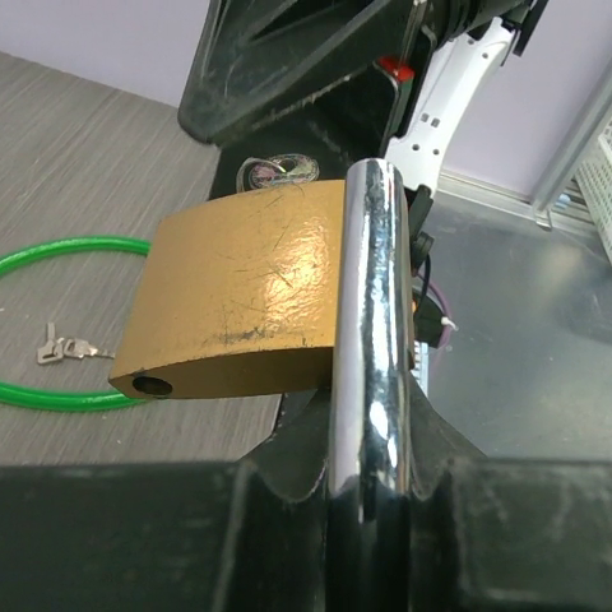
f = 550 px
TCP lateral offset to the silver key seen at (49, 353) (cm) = left by 25
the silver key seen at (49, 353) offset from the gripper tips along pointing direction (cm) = 17
